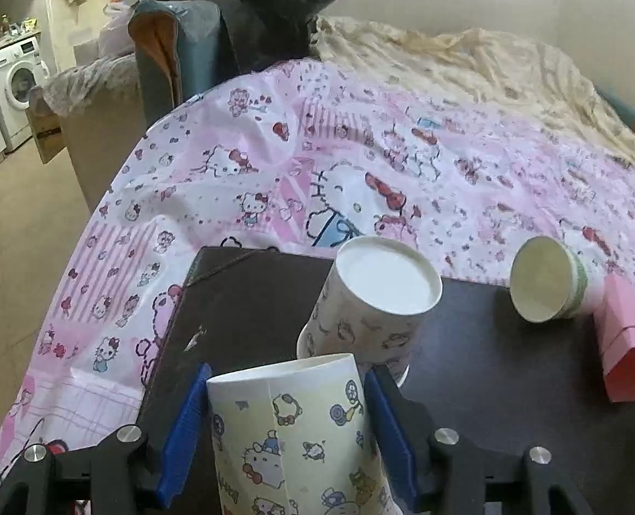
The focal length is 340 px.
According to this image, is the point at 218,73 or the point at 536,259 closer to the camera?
the point at 536,259

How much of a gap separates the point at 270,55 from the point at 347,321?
955 millimetres

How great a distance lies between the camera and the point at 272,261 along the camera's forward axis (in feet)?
0.828

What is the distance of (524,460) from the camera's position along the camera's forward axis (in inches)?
2.44

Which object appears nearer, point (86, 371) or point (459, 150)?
point (86, 371)

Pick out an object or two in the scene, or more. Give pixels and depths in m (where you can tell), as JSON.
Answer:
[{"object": "pink Hello Kitty cover", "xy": [339, 163], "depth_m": 0.371}, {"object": "pink box", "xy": [629, 341]}, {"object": "dark table", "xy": [492, 370], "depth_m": 0.205}, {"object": "green-banded white cup", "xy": [549, 280], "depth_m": 0.225}, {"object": "white cartoon cup", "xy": [367, 311], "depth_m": 0.139}, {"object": "yellow cartoon-print paper cup", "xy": [303, 467], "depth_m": 0.082}]

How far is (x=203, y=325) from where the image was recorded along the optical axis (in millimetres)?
203

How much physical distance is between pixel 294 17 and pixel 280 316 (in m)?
1.069

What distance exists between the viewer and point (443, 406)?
182 millimetres

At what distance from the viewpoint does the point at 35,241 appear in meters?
0.937

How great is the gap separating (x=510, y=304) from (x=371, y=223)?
14.7 centimetres

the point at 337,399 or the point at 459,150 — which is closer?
the point at 337,399

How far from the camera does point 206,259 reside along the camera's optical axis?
0.246 m

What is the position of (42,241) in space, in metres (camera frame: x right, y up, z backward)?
(-1.007, 0.084, -0.942)

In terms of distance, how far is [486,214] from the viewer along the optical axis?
0.362 m

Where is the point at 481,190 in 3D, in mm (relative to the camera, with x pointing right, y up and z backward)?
(215, 91, -401)

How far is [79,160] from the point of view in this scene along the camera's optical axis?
65.8cm

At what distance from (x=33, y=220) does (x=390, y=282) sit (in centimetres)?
150.3
